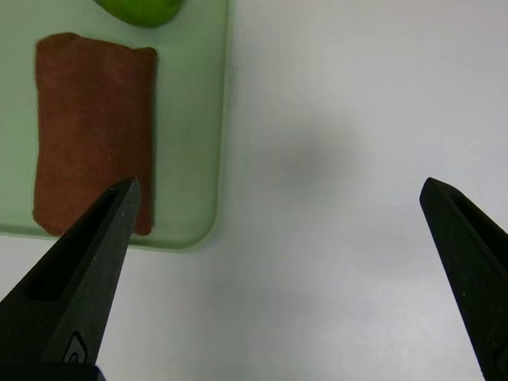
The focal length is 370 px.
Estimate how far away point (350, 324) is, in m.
0.261
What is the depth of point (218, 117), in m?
0.278
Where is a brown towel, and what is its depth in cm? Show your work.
Pixel: (94, 74)
Opposite edges: (39, 133), (151, 137)
Size in the image = √((151 - 39)² + (137 - 133)²) = 112 px
True size ≈ 7.3 cm
Depth = focal length · true size / size in the image = 370 · 7.3 / 112 = 24.1 cm
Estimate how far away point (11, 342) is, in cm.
6.8
